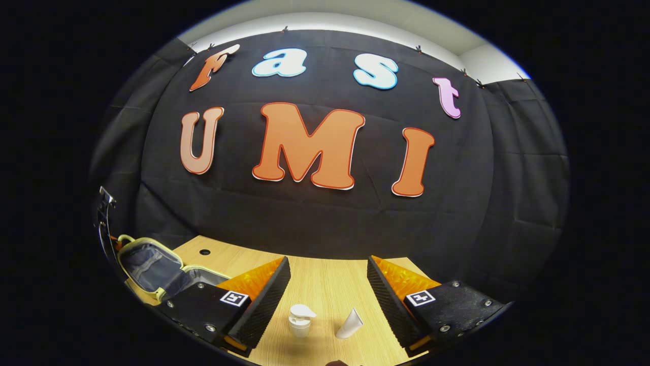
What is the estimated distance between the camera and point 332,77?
0.474 meters

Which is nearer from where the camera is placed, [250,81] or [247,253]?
[250,81]

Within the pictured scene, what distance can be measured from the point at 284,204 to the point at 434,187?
2.041 feet

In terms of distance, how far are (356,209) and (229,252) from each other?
23.07 inches

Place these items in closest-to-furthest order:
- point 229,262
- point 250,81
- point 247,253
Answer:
1. point 250,81
2. point 229,262
3. point 247,253

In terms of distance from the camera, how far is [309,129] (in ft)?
1.674

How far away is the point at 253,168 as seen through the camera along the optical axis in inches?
20.93

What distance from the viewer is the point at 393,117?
0.518 m

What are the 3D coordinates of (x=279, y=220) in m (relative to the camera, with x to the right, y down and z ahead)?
(-0.181, 0.140, 0.594)

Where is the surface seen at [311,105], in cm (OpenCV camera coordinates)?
(-5.1, -32.0, 49.4)

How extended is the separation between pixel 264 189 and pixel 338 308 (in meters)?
0.522

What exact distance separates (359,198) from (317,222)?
0.187m

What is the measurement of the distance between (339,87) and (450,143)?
1.821ft

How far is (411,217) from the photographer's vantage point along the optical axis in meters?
0.619

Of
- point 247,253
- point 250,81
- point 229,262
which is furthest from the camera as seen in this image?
point 247,253

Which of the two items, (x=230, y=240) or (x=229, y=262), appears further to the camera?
(x=230, y=240)

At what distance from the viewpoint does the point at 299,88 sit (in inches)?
18.80

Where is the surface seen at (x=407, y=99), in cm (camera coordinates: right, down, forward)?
(32.3, -40.0, 50.4)

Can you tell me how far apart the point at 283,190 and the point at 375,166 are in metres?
0.341

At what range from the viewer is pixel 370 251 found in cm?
65.8

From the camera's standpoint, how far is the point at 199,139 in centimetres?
47.9

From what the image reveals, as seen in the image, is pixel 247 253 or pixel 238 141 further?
pixel 247 253

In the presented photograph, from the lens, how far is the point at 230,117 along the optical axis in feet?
1.575
